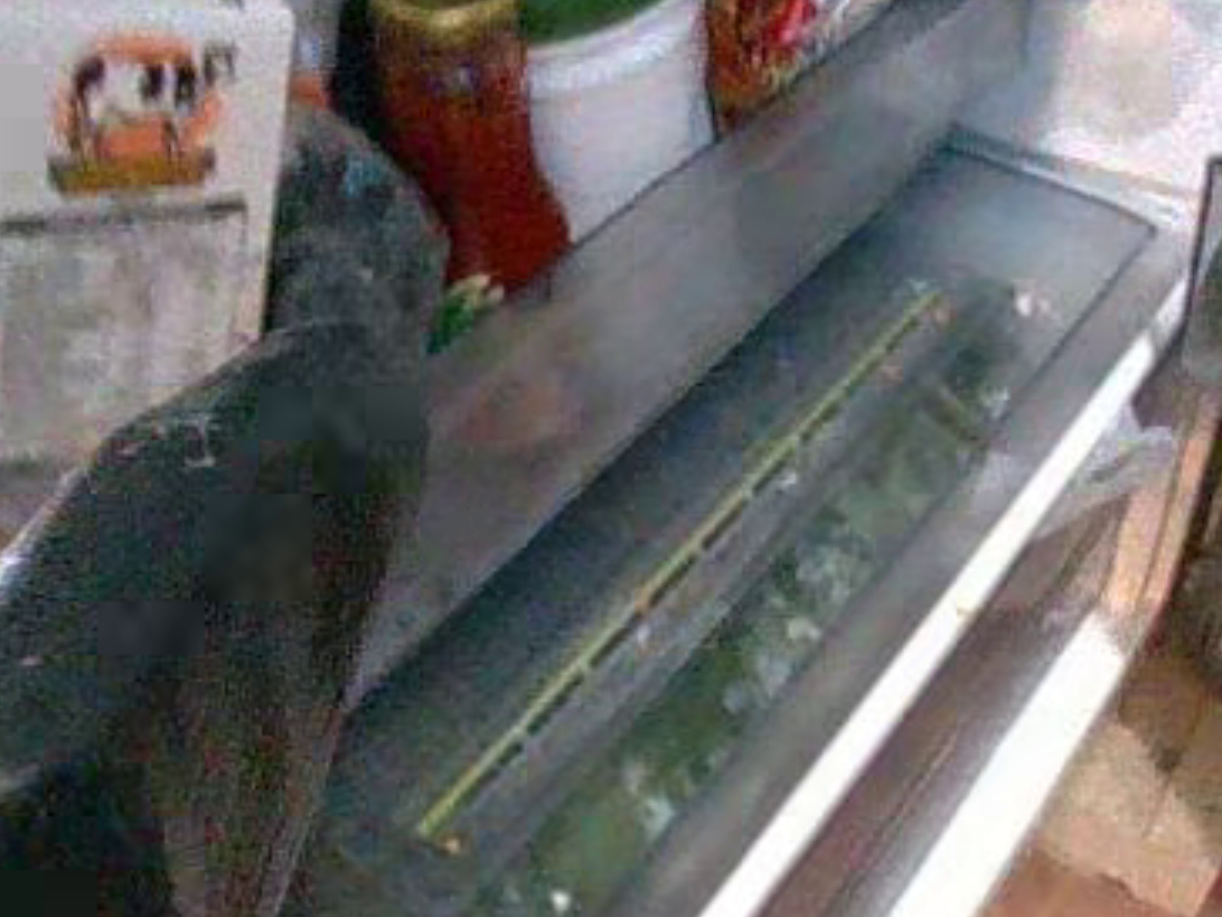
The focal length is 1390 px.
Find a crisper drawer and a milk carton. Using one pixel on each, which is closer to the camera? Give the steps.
Crisper drawer: at (582, 787), depth ≈ 41.1 cm
Milk carton: at (45, 65), depth ≈ 24.4 cm
Comparison: 24.4 < 41.1
Closer to the camera: milk carton
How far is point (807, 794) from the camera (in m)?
0.410
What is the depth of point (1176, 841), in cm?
75.0
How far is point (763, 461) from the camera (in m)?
0.500
